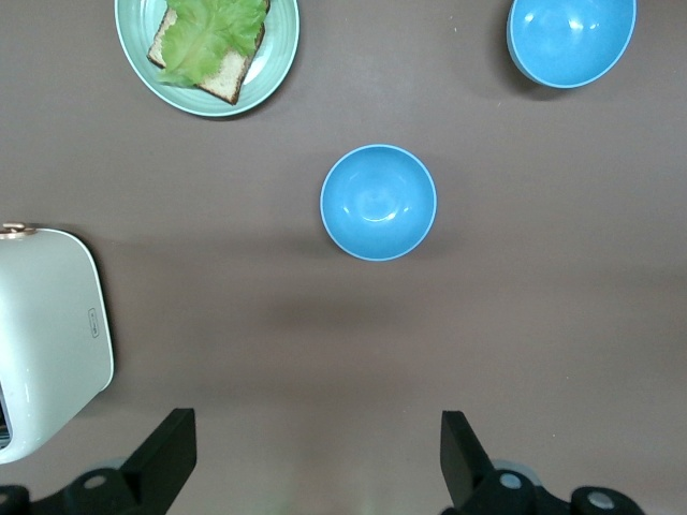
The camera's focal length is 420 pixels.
How should the gripper move laterally to back off from the lettuce leaf: to the right or to the left? Answer: right
Is the blue bowl at (x=378, y=199) positioned to the left of the end effector? Write 1 for yes and 0 for no. Answer: 0
